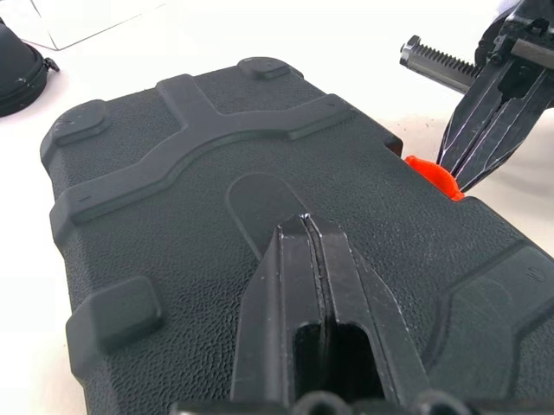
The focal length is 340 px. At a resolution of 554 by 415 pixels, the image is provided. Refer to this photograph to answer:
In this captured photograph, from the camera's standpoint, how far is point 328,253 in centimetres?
7.3

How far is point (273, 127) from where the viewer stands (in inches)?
5.42

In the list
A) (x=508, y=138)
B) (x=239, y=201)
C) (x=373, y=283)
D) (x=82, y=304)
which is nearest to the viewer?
(x=373, y=283)

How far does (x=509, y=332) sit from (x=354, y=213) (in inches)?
2.06

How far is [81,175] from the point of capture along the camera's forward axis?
0.426 ft

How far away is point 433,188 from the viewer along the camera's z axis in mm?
123

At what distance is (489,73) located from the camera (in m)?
0.148

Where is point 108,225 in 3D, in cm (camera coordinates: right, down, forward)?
(-5.5, 0.5, 11.1)

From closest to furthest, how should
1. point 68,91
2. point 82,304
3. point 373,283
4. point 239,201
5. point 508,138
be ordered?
point 373,283, point 82,304, point 239,201, point 508,138, point 68,91

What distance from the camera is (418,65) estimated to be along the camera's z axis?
19.0 cm

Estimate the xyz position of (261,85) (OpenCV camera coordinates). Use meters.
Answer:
(-0.007, -0.062, 0.169)

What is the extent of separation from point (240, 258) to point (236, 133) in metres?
0.057

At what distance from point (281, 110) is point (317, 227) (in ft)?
0.267

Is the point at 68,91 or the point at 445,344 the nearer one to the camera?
the point at 445,344

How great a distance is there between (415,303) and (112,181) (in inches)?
4.19

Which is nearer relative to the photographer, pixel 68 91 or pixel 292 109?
pixel 292 109

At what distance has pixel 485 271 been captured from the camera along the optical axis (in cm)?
9.8

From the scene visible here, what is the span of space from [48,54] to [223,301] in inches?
14.61

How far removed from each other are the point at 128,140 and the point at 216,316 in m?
0.088

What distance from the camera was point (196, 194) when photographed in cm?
11.8

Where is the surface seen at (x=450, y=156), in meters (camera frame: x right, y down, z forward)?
(0.074, -0.022, 0.144)

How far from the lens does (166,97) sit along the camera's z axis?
16.4 centimetres

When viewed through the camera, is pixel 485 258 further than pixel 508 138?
No
